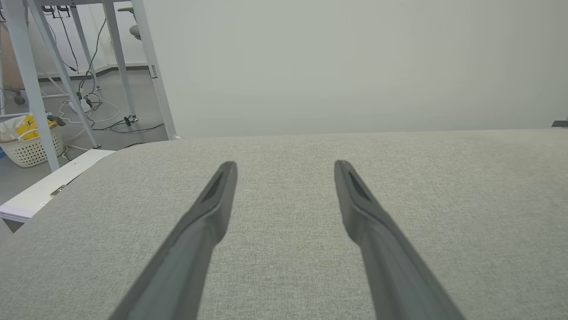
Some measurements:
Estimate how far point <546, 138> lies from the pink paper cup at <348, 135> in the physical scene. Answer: no pink paper cup in this image
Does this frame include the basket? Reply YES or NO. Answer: YES
